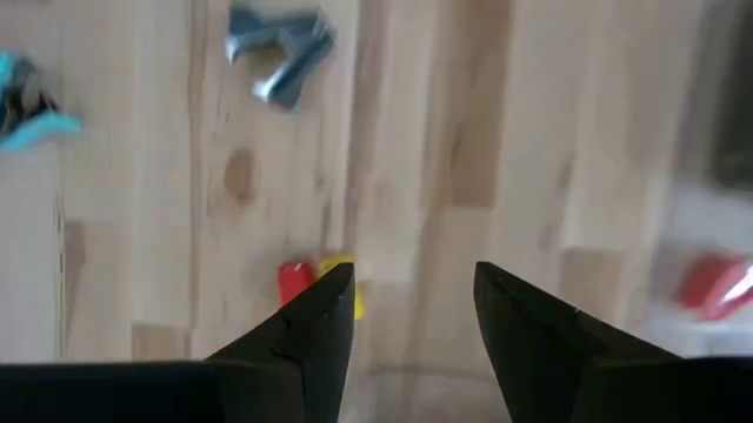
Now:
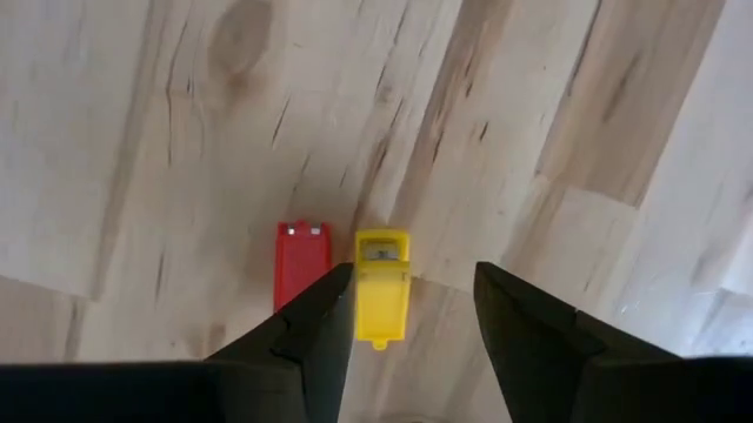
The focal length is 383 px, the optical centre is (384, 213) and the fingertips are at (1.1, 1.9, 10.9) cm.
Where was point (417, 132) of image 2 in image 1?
[343, 198]
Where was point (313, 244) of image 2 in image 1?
[296, 274]
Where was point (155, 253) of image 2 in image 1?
[220, 294]
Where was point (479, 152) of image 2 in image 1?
[382, 201]
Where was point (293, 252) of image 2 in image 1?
[288, 280]
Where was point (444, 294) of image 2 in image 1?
[385, 287]
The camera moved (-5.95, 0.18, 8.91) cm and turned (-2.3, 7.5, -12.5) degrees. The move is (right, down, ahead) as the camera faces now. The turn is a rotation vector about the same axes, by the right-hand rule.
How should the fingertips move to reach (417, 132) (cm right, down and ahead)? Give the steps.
In image 1: (343, 198)
Lens distortion: small
With the camera's turn undone = (343, 198) rotated by (2.3, -7.5, 12.5) degrees = (298, 168)
Parallax in x = 298 − 417 = -119 px
Pixels from centre = 298 − 384 = -86 px
Depth = (focal length × move right − pixels from centre × move ahead) ÷ parallax = (383 × (-5.95) − (-86) × 8.91) ÷ (-119) = (-2278.85 − (-766.26)) ÷ (-119) = -1512.59 ÷ (-119) = 12.7 cm
Right of the camera = (x − centre x) × depth ÷ focal length = (417 − 384) × 12.7 ÷ 383 = 1.1 cm
Down from the camera = (y − centre y) × depth ÷ focal length = (132 − 213) × 12.7 ÷ 383 = -2.7 cm
Offset = (right, down, depth) − fingertips = (1.1, -2.7, 12.7) − (1.1, 1.9, 10.9) = (0.0, -4.6, 1.8) cm
Would closing now pinch that exact spot? no
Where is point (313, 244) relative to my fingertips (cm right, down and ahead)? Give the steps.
In image 1: (296, 274)
Lens distortion: small
With the camera's turn undone = (296, 274) rotated by (2.3, -7.5, 12.5) degrees = (232, 234)
Parallax in x = 232 − 313 = -81 px
Pixels from centre = 232 − 384 = -152 px
Depth = (focal length × move right − pixels from centre × move ahead) ÷ parallax = (383 × (-5.95) − (-152) × 8.91) ÷ (-81) = (-2278.85 − (-1354.32)) ÷ (-81) = -924.53 ÷ (-81) = 11.4 cm
Right of the camera = (x − centre x) × depth ÷ focal length = (313 − 384) × 11.4 ÷ 383 = -2.1 cm
Down from the camera = (y − centre y) × depth ÷ focal length = (244 − 213) × 11.4 ÷ 383 = 0.9 cm
Offset = (right, down, depth) − fingertips = (-2.1, 0.9, 11.4) − (1.1, 1.9, 10.9) = (-3.2, -1.0, 0.5) cm
Would closing now pinch that exact spot? maybe
